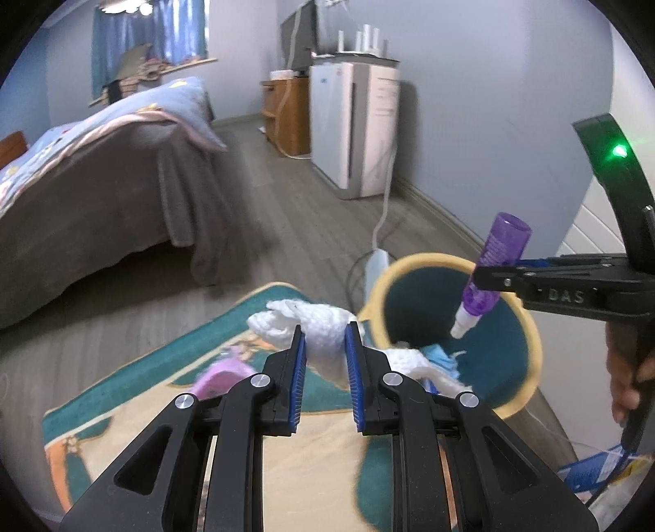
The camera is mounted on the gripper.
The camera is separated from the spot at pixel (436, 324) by 432 mm.
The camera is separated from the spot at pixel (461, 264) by 356 mm.
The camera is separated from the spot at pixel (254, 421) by 59 mm.
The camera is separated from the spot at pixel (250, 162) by 1378 mm.
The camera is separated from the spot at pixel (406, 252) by 778 mm.
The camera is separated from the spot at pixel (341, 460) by 192 mm.
